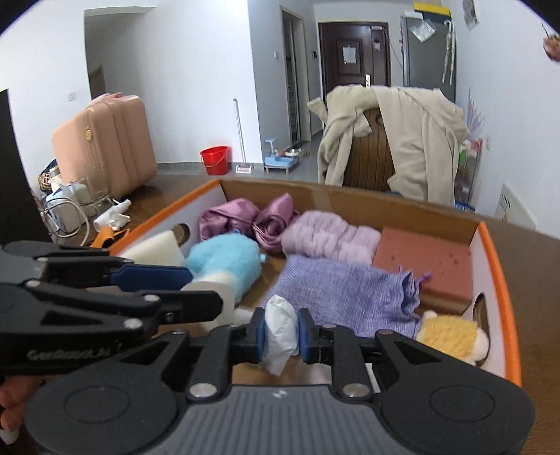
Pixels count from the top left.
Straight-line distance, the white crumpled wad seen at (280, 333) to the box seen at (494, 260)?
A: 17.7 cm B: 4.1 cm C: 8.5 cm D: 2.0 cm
A: 17.7 cm
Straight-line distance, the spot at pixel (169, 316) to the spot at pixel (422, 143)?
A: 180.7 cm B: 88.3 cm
B: 88.3 cm
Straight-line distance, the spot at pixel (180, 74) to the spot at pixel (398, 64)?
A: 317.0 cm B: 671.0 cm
A: 317.0 cm
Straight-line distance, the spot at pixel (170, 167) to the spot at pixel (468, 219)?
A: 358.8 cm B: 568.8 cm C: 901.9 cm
A: 358.8 cm
